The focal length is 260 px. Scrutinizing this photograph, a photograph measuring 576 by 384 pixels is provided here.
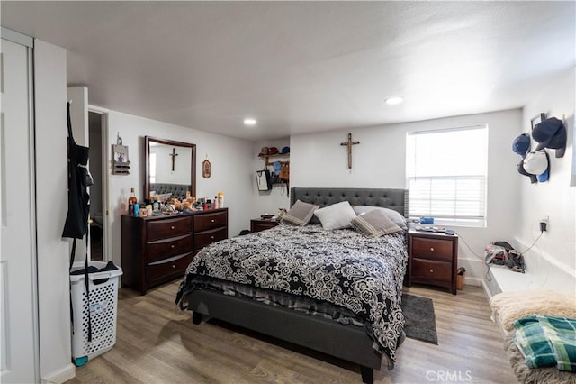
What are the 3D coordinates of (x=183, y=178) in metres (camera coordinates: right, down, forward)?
(-1.70, -0.21, 4.28)

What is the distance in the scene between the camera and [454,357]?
2.04m

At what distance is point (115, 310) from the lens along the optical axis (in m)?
2.17

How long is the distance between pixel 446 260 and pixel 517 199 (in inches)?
46.5

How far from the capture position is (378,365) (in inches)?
68.1

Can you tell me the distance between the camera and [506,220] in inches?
133

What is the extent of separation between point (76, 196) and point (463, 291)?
4155mm

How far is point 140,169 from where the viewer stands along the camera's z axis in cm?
374

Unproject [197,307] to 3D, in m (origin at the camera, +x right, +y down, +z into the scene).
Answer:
(-0.85, 1.09, 2.49)

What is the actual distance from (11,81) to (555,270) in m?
4.17

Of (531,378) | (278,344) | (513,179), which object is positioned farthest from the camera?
(513,179)

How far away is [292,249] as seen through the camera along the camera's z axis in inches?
95.3

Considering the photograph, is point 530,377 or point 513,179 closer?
point 530,377

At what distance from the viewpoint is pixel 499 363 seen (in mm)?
1959

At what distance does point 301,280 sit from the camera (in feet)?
6.59

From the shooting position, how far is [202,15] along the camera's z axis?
4.83 feet

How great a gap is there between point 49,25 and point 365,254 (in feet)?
8.87

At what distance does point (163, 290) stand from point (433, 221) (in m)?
3.78

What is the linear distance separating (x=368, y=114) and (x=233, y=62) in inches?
83.3

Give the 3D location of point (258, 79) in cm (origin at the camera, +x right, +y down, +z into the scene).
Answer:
(-26, -101, 237)

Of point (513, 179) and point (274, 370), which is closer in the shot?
point (274, 370)

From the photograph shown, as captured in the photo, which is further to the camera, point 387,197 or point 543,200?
point 387,197

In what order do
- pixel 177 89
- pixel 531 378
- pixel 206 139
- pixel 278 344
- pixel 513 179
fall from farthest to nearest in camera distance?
pixel 206 139 → pixel 513 179 → pixel 177 89 → pixel 278 344 → pixel 531 378
